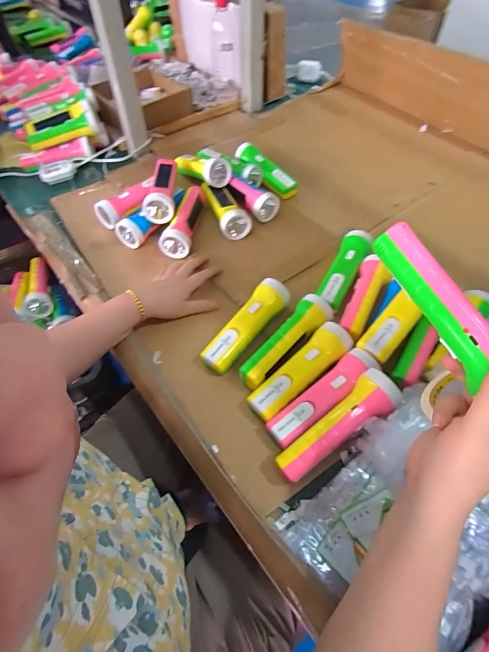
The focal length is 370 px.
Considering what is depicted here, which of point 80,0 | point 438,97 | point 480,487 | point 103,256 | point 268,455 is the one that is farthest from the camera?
point 80,0

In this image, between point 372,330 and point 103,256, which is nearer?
point 372,330

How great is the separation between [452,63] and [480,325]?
894 millimetres

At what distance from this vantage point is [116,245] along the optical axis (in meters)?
0.712

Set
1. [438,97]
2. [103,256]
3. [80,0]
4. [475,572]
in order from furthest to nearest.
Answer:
1. [80,0]
2. [438,97]
3. [103,256]
4. [475,572]

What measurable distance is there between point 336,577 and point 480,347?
0.908 ft

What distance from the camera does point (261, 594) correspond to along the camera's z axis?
50.7 centimetres

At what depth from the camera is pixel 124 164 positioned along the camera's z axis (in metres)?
0.887

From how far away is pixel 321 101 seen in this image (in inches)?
42.97

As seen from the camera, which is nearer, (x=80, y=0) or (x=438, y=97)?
(x=438, y=97)

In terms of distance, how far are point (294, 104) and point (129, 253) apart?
2.419 feet

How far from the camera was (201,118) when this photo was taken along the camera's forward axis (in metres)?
1.013

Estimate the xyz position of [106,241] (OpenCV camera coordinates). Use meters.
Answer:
(-0.268, -0.163, 0.712)

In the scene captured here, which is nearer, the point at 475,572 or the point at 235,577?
the point at 475,572

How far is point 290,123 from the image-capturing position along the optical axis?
1015 mm

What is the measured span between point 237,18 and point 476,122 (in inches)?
26.24

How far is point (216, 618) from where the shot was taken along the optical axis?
1.540ft

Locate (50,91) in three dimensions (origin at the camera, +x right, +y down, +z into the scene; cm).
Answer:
(-50.9, -61.6, 96.6)

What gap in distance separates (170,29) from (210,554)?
5.569 ft

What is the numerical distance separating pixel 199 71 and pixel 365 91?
1.696ft

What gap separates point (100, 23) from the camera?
2.355 ft

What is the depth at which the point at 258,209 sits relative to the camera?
0.729m

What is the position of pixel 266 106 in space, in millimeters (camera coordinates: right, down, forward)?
(65, -654, 1100)
